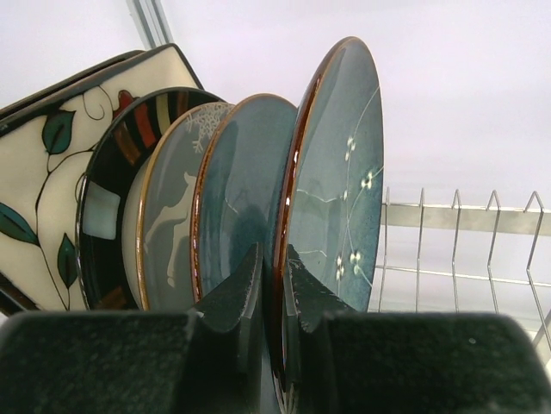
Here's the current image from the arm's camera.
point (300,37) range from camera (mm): 419
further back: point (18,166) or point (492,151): point (492,151)
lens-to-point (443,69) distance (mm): 395
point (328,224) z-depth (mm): 213
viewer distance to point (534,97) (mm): 386
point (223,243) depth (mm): 161
